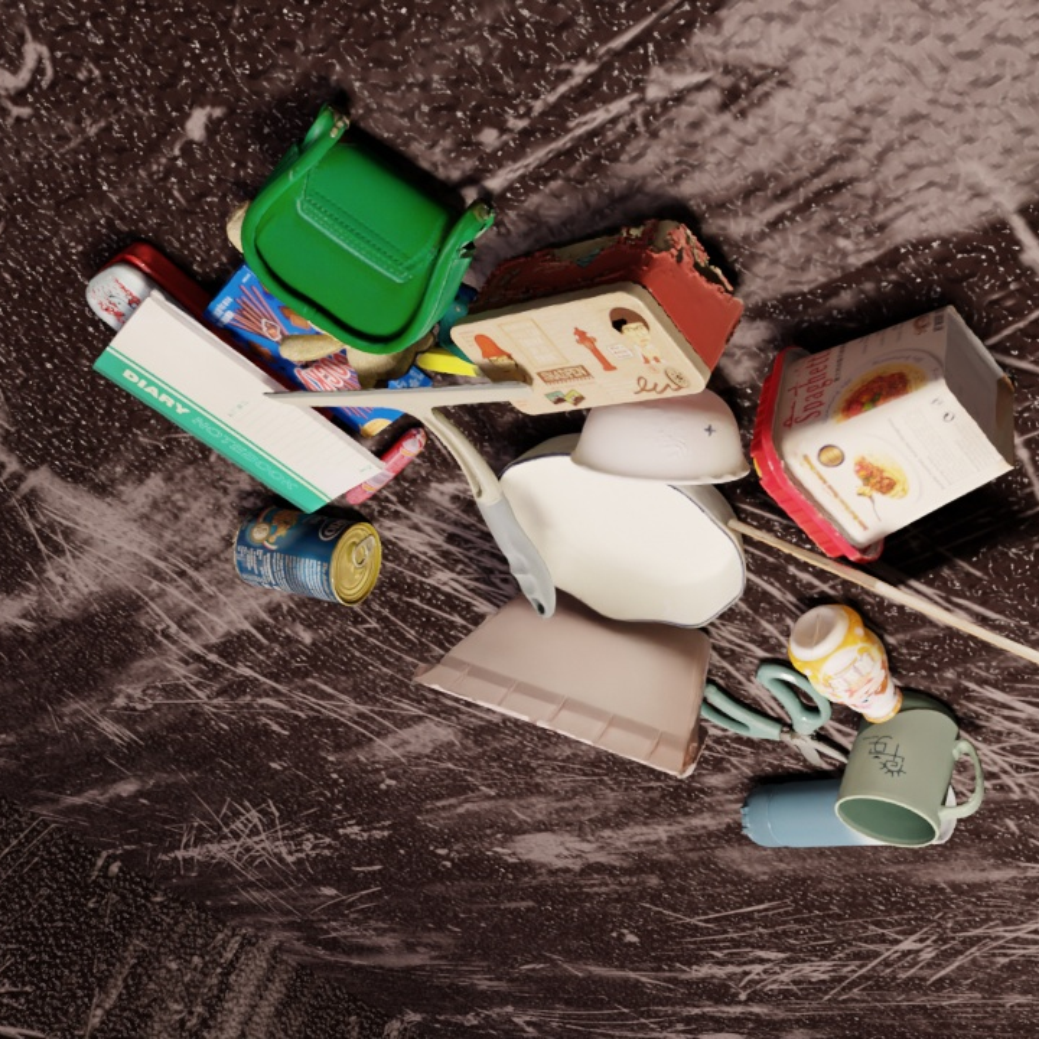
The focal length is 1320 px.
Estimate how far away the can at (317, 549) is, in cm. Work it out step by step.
Endpoints: (234, 542), (381, 566)
Physical span ≈ 13.4 cm
Apparent span = √((381 − 234)² + (566 − 542)²) = 149 px
Depth = focal length × physical span / apparent span = 1320 × 13.4 / 149 = 118.7 cm
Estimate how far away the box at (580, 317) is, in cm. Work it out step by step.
Endpoints: (470, 361), (733, 289)
Physical span ≈ 16.8 cm
Apparent span = √((733 − 470)² + (361 − 289)²) = 273 px
Depth = focal length × physical span / apparent span = 1320 × 16.8 / 273 = 81.2 cm
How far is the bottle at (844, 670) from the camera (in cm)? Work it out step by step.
Endpoints: (801, 615), (897, 712)
Physical span ≈ 10.7 cm
Apparent span = √((897 − 801)² + (712 − 615)²) = 136 px
Depth = focal length × physical span / apparent span = 1320 × 10.7 / 136 = 103.9 cm
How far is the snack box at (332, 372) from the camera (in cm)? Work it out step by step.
Endpoints: (214, 297), (402, 416)
Physical span ≈ 16.4 cm
Apparent span = √((402 − 214)² + (416 − 297)²) = 222 px
Depth = focal length × physical span / apparent span = 1320 × 16.4 / 222 = 97.5 cm
